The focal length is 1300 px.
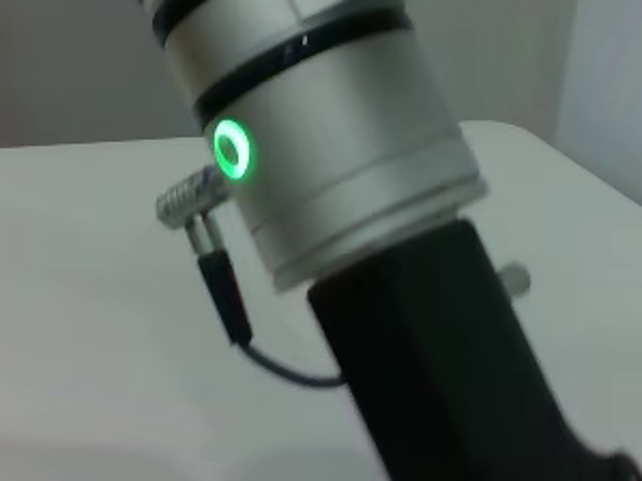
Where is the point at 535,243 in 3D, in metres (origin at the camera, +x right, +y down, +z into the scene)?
(0.120, 0.002, 0.718)

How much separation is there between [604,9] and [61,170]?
38.2 centimetres

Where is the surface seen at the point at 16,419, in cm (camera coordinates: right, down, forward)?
(-12.0, 7.1, 52.5)

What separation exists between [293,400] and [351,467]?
53 mm

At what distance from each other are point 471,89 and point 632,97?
1.192 ft

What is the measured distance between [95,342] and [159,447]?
0.088 metres

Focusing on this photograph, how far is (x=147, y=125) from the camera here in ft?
6.166

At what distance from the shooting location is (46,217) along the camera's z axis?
70.6 centimetres

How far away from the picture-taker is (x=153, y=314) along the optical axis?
2.014ft

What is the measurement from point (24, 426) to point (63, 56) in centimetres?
136.7

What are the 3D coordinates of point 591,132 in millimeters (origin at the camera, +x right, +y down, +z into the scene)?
(190, -76, 906)

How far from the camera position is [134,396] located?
547 millimetres

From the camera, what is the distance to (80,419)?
0.528 meters

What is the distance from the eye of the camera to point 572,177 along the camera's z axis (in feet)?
2.678

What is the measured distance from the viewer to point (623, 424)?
550 mm

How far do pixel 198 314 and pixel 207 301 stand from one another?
1.4 cm

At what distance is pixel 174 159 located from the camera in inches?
31.26

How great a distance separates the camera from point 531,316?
0.638m
